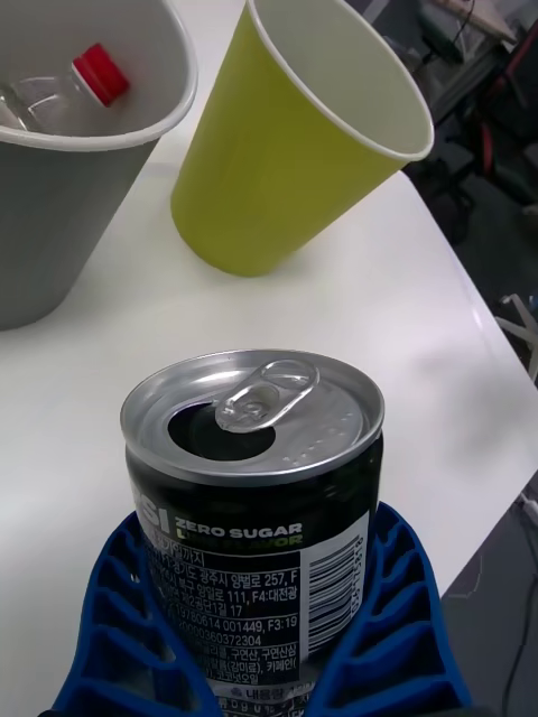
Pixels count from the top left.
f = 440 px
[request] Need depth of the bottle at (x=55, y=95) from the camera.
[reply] around 0.29m
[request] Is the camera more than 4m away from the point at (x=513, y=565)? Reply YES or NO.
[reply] NO
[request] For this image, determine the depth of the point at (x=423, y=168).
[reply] around 2.83m
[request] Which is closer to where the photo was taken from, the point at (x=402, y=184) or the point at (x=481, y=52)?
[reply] the point at (x=402, y=184)
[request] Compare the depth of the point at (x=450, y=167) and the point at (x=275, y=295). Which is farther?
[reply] the point at (x=450, y=167)
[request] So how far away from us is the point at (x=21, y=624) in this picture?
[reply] around 0.29m
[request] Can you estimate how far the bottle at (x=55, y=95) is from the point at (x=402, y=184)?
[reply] around 0.72m
